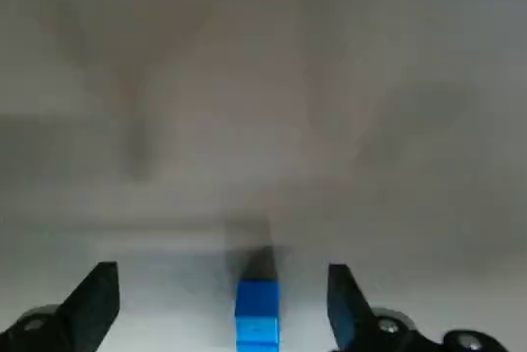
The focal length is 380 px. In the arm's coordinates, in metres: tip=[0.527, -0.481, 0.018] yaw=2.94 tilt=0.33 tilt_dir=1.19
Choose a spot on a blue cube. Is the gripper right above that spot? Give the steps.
Blue cube: pixel (258, 325)
Going straight down, the gripper lands at: (230, 245)
Gap right in the image ~ 0.014 m
Gap up in the image ~ -0.023 m
Image right, in the arm's axes = (cos(yaw), sin(yaw)) = (cos(2.94), sin(2.94)) = (-0.980, 0.200)
Image up, in the arm's axes = (-sin(yaw), cos(yaw)) = (-0.200, -0.980)
Move = gap right * image right + gap up * image up = 0.014 * (-0.980, 0.200) + (-0.023) * (-0.200, -0.980) = (-0.009, 0.025) m
Goal = tip + move = (0.527, -0.481) + (-0.009, 0.025) = (0.518, -0.456) m
Distance to move = sqrt((-0.009)**2 + 0.025**2) = 0.027 m
Lined up (within 0.02 m)? 0.027 >= 0.02, so no
